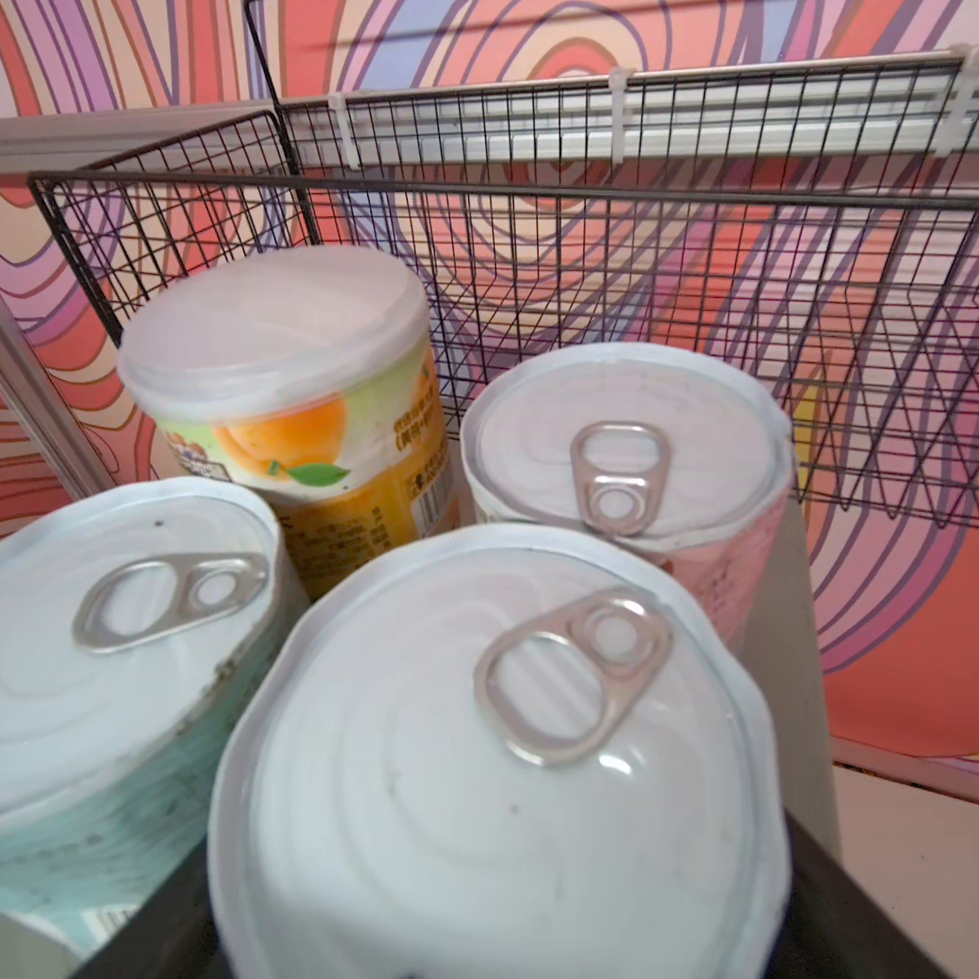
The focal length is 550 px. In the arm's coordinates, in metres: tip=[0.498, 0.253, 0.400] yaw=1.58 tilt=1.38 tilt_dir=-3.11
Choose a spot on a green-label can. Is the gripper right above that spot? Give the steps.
Green-label can: pixel (489, 764)
Where the gripper would land: (488, 800)
Gap right in the picture: about 0.002 m
Gap up in the picture: about -0.006 m (measured in the arm's xy plane; from this camera angle, the point appears above the landing spot)
Picture right, in the arm's axes = (cos(yaw), sin(yaw)) = (cos(1.58), sin(1.58)) = (-0.009, 1.000)
Picture up, in the arm's axes = (-sin(yaw), cos(yaw)) = (-1.000, -0.009)
Move = gap right * picture right + gap up * picture up = 0.002 * (-0.009, 1.000) + (-0.006) * (-1.000, -0.009) = (0.006, 0.002) m
Target = tip + move = (0.498, 0.253) + (0.006, 0.002) = (0.504, 0.255) m
Distance to move = sqrt(0.006^2 + 0.002^2) = 0.006 m
Lined up (within 0.02 m)? 0.006 < 0.02, so yes
